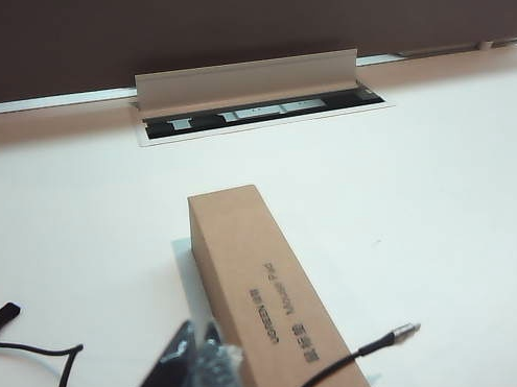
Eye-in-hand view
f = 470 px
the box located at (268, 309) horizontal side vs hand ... right
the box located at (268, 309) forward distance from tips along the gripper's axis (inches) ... 7
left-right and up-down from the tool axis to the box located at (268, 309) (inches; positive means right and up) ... [1, -7]
